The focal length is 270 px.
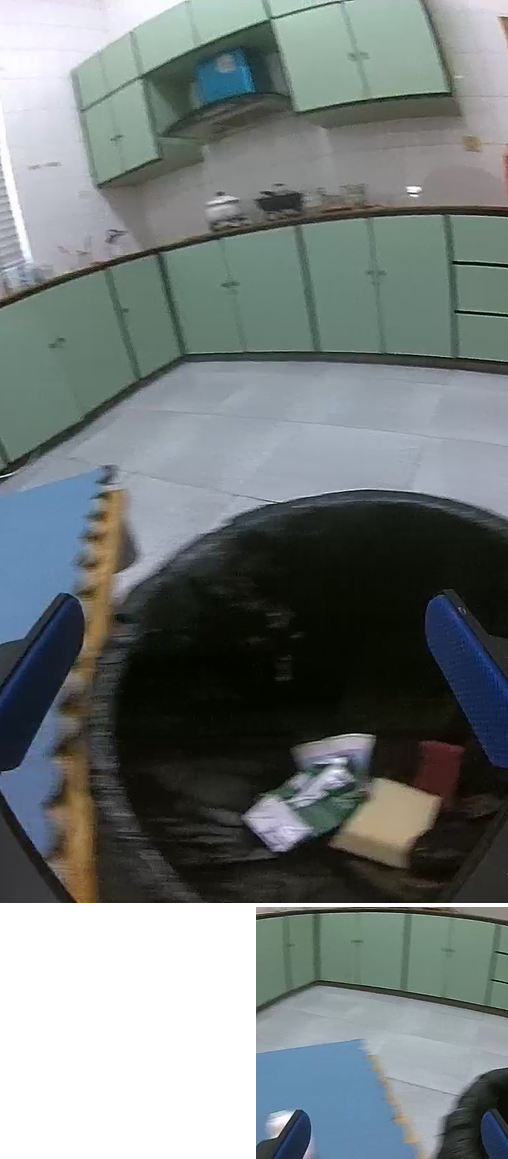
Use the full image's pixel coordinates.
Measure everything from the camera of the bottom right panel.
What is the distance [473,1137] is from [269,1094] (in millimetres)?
270

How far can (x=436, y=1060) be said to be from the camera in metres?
1.369

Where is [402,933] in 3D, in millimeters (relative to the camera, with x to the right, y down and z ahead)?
(164, -818, 2064)

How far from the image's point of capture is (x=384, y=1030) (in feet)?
5.532

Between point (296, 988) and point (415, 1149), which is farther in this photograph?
point (296, 988)

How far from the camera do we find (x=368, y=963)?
7.553 ft

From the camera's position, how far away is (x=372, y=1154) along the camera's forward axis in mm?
257

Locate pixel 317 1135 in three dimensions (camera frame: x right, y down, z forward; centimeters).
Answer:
(-7.5, 11.6, 27.9)

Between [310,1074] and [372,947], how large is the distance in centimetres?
200.5

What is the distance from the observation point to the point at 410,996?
7.437 feet

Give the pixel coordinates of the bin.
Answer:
[481,1122]

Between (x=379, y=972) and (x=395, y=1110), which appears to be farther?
(x=379, y=972)

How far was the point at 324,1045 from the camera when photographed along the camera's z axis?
0.466 meters

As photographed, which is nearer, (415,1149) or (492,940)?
(415,1149)

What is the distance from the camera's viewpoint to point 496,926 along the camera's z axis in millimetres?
1730

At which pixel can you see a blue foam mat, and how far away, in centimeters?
(291,1078), 37.3 centimeters

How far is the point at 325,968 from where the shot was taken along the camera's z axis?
2510mm

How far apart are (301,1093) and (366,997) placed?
6.444 feet

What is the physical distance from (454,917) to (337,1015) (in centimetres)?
115.3
